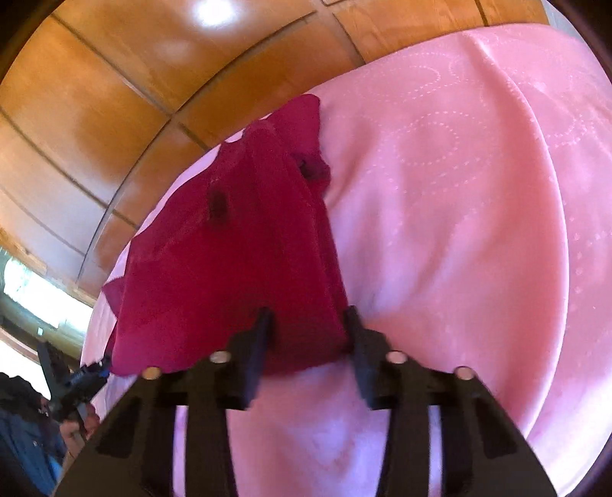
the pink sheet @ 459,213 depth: 12.0 centimetres
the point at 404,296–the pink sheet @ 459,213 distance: 6.3 centimetres
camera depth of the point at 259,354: 9.2 centimetres
